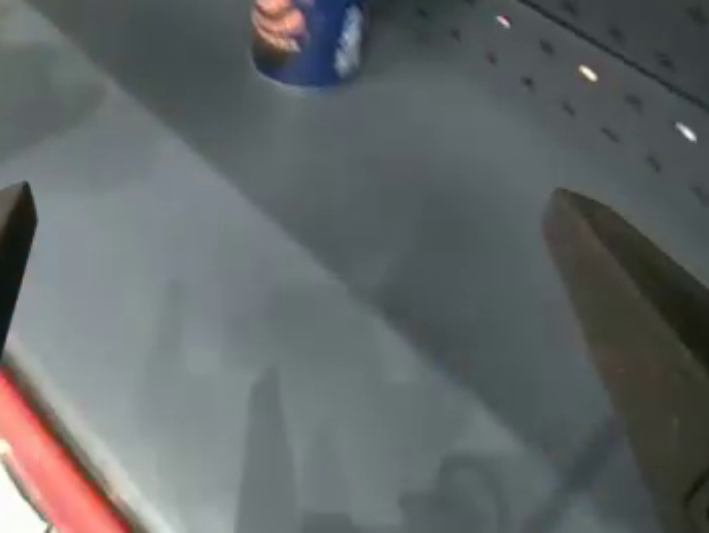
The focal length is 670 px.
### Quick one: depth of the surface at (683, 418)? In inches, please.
3.7in, roughly.

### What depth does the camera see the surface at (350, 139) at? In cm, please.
It's 36.6cm away.

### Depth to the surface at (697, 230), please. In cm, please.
Somewhere near 36.4cm.

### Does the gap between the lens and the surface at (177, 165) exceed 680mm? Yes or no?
No

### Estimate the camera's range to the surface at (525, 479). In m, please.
0.291m.

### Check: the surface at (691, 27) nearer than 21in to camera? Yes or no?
Yes

